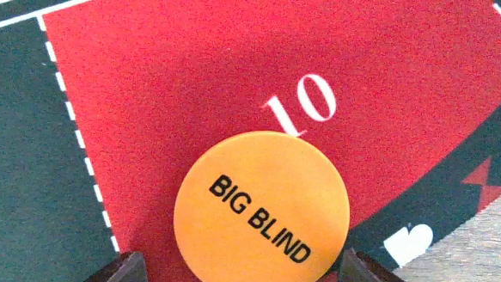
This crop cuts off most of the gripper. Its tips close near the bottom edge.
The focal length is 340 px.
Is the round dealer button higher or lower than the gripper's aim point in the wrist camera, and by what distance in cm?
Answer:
up: 2.1
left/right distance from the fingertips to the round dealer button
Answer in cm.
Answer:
right: 0.5
